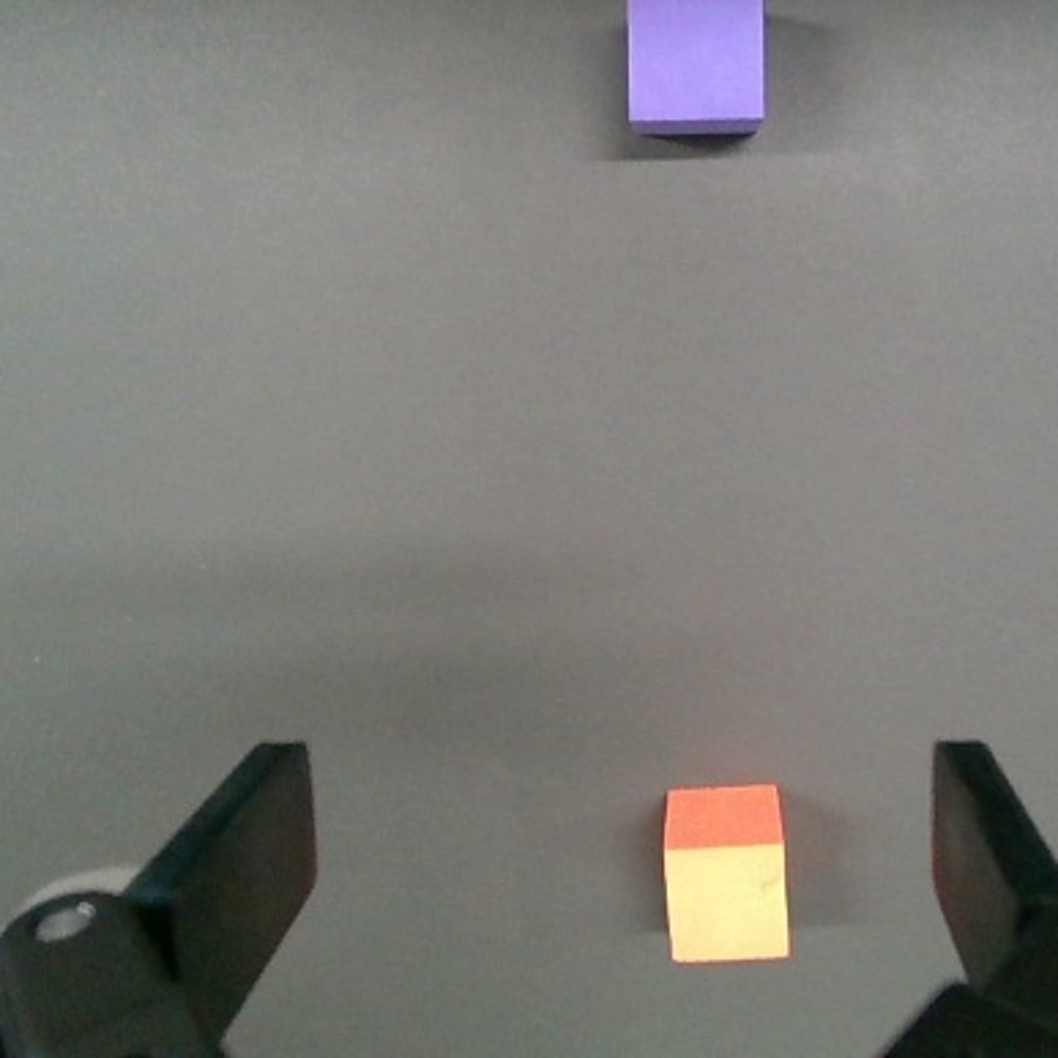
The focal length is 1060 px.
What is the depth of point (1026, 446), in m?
0.55
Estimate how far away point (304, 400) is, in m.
0.56
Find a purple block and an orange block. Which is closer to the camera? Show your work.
Purple block: at (698, 80), depth ≈ 47.6 cm
Orange block: at (723, 832), depth ≈ 54.0 cm
Comparison: 47.6 < 54.0
Answer: purple block
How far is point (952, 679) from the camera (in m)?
0.57
